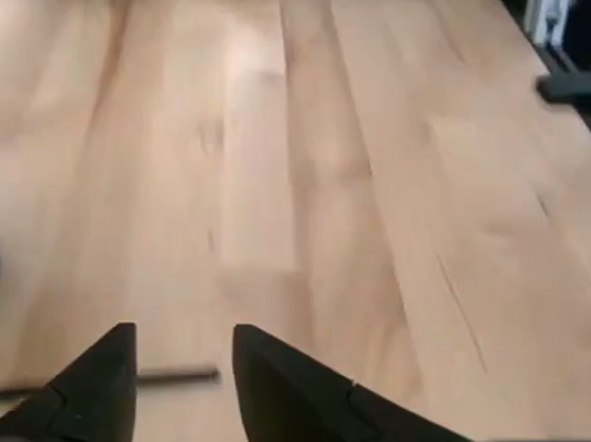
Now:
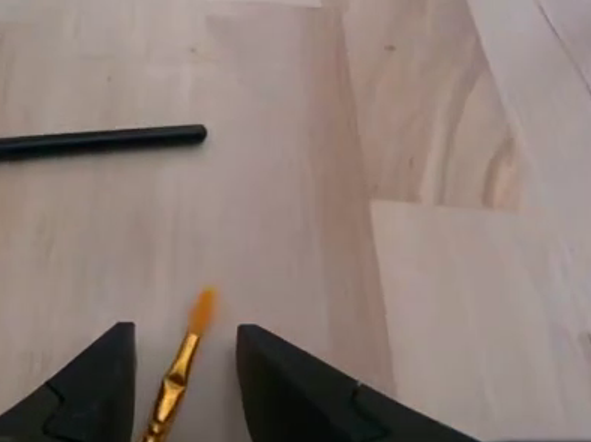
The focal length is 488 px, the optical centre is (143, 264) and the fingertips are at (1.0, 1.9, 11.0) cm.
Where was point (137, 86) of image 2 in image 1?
[174, 332]
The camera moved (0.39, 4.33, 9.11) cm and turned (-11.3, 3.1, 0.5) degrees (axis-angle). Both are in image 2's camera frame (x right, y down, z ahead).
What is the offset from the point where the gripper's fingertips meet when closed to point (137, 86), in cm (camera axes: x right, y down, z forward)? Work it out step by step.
Match in image 1: (174, 332)
Lens distortion: small
With the camera's turn undone = (174, 332) rotated by (11.3, -3.1, -0.5) degrees = (147, 235)
Disparity in y = 235 - 86 = 149 px
Pixels from centre = 235 - 264 = -29 px
Depth = (focal length * move down - pixels from centre * move ahead) / disparity = (488 * 4.33 - (-29) * 9.11) / 149 = (2113.04 - (-264.19)) / 149 = 2377.23 / 149 = 16.0 cm
Right of the camera = (x - centre x) * depth / focal length = (137 - 143) * 16.0 / 488 = -0.2 cm
Down from the camera = (y - centre y) * depth / focal length = (86 - 264) * 16.0 / 488 = -5.8 cm
From the fingertips = (right, down, depth) - fingertips = (-0.2, -5.8, 16.0) - (1.0, 1.9, 11.0) = (-1.2, -7.7, 5.0) cm
Is that point where the fingertips would close? no
